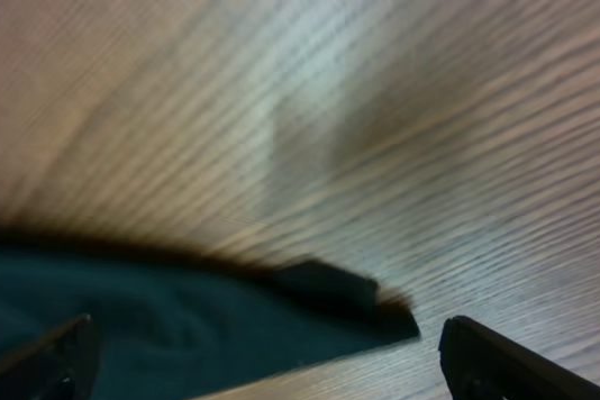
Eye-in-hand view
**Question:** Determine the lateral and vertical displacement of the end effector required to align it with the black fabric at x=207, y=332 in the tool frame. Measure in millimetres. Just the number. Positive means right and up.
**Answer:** (-47, -128)

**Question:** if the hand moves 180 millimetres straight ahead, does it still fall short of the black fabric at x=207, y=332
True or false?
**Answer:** False

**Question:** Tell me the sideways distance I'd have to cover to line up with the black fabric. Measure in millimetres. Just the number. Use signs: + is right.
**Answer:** -47

